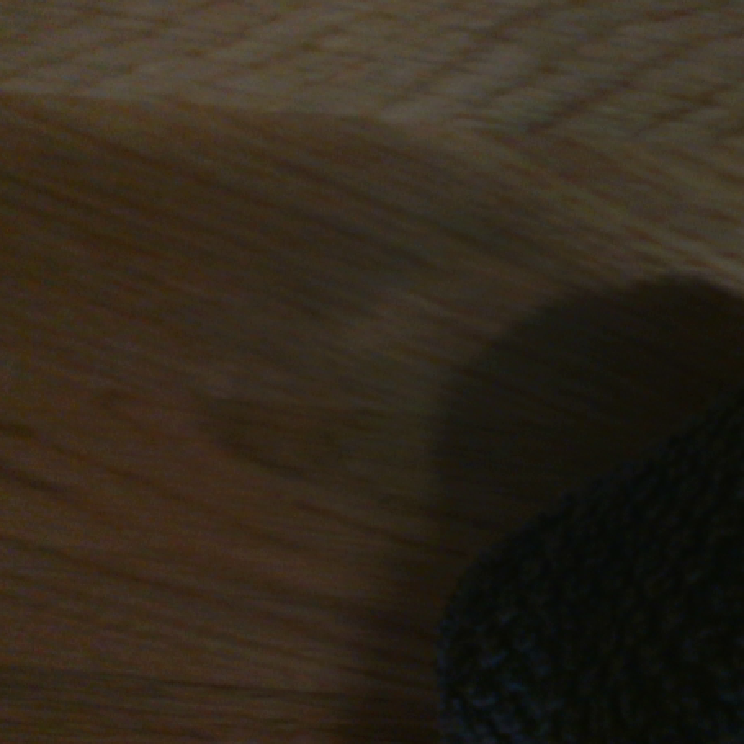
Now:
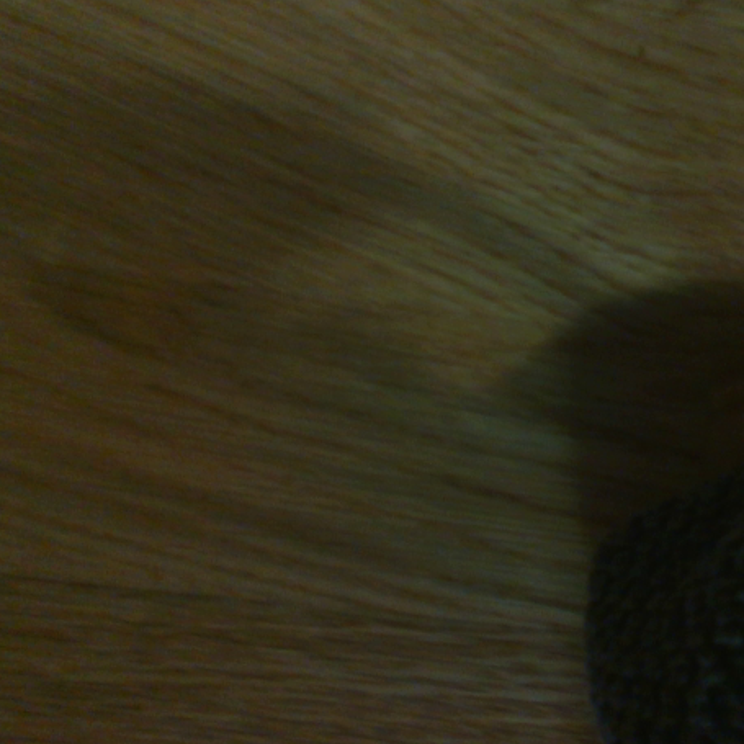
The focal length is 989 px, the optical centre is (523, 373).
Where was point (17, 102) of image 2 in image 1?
[207, 255]
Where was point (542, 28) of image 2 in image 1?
[678, 165]
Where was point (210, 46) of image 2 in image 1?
[376, 197]
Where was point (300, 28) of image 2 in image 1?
[456, 177]
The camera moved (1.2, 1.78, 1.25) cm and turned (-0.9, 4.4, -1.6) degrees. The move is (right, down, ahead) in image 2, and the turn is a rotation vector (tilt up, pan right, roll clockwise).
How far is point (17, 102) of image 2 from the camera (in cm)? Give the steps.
In image 1: (207, 255)
Lens distortion: small
Corrected for the turn = (207, 255) rotated by (0.9, -4.4, 1.6) degrees = (124, 226)
Parallax in y = 226 - 102 = 124 px
Pixels from centre = 226 - 373 = -147 px
Depth = (focal length * move down - pixels from centre * move ahead) / parallax = (989 * 1.78 - (-147) * 1.25) / 124 = (1760.42 - (-183.75)) / 124 = 1944.17 / 124 = 15.7 cm
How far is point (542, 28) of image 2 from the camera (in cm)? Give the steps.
In image 1: (678, 165)
Lens distortion: small
Corrected for the turn = (678, 165) rotated by (0.9, -4.4, 1.6) degrees = (607, 154)
Parallax in y = 154 - 28 = 126 px
Pixels from centre = 154 - 373 = -219 px
Depth = (focal length * move down - pixels from centre * move ahead) / parallax = (989 * 1.78 - (-219) * 1.25) / 126 = (1760.42 - (-273.75)) / 126 = 2034.17 / 126 = 16.1 cm
